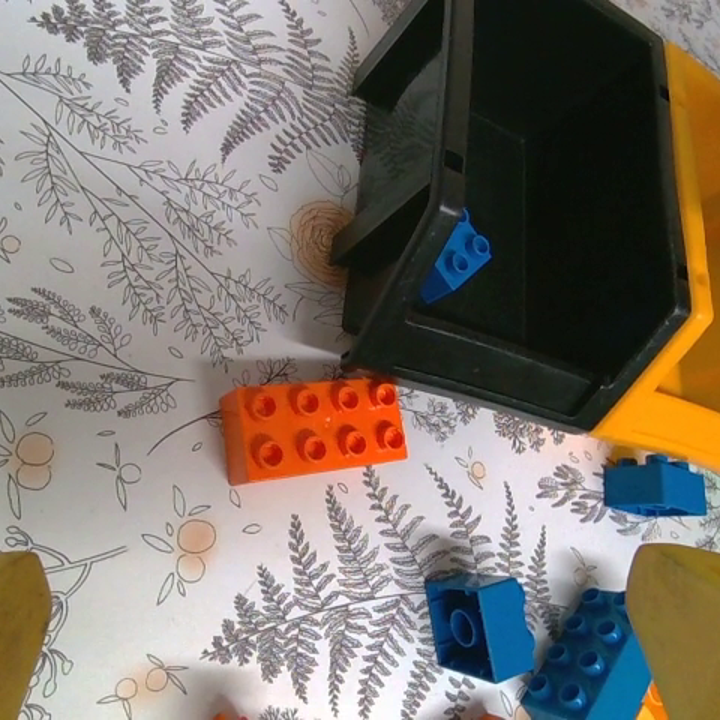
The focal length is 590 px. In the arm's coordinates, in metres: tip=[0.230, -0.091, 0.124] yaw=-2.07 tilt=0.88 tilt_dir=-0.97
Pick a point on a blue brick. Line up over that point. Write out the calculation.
Blue brick: pixel (479, 629)
Spot straight below the gripper: (169, 562)
Gap right in the image: about 0.106 m
Gap up in the image: about -0.024 m
Image right, in the arm's axes = (cos(yaw), sin(yaw)) = (cos(-2.07), sin(-2.07)) = (-0.479, -0.878)
Image up, in the arm's axes = (-sin(yaw), cos(yaw)) = (0.878, -0.479)
Move = gap right * image right + gap up * image up = 0.106 * (-0.479, -0.878) + (-0.024) * (0.878, -0.479) = (-0.072, -0.082) m
Goal = tip + move = (0.230, -0.091) + (-0.072, -0.082) = (0.158, -0.173) m
Length of the move = sqrt((-0.072)^2 + (-0.082)^2) = 0.109 m
Already lined up (within 0.02 m)? 0.109 >= 0.02, so no
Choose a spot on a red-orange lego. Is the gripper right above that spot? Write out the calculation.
Red-orange lego: pixel (285, 431)
Spot straight below the gripper: (169, 562)
Gap right in the image: about 0.032 m
Gap up in the image: about 0.042 m
Image right, in the arm's axes = (cos(yaw), sin(yaw)) = (cos(-2.07), sin(-2.07)) = (-0.479, -0.878)
Image up, in the arm's axes = (-sin(yaw), cos(yaw)) = (0.878, -0.479)
Move = gap right * image right + gap up * image up = 0.032 * (-0.479, -0.878) + 0.042 * (0.878, -0.479) = (0.022, -0.048) m
Goal = tip + move = (0.230, -0.091) + (0.022, -0.048) = (0.252, -0.139) m
Length of the move = sqrt(0.022^2 + (-0.048)^2) = 0.053 m
Lined up (within 0.02 m)? 0.053 >= 0.02, so no
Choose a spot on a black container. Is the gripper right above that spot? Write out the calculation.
Black container: pixel (519, 111)
Spot straight below the gripper: (169, 562)
Gap right in the image: about 0.161 m
Gap up in the image: about 0.221 m
Image right, in the arm's axes = (cos(yaw), sin(yaw)) = (cos(-2.07), sin(-2.07)) = (-0.479, -0.878)
Image up, in the arm's axes = (-sin(yaw), cos(yaw)) = (0.878, -0.479)
Move = gap right * image right + gap up * image up = 0.161 * (-0.479, -0.878) + 0.221 * (0.878, -0.479) = (0.117, -0.247) m
Goal = tip + move = (0.230, -0.091) + (0.117, -0.247) = (0.347, -0.338) m
Length of the move = sqrt(0.117^2 + (-0.247)^2) = 0.273 m
Lined up (within 0.02 m)? 0.273 >= 0.02, so no
